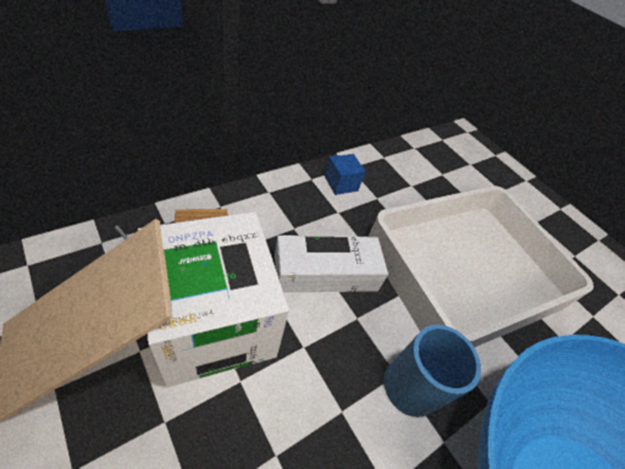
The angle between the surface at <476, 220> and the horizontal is 0°.
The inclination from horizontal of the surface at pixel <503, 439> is 42°.
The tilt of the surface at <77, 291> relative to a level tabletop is 38°.
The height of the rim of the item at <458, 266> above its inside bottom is 1.2 in.
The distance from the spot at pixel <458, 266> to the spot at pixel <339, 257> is 5.3 in.
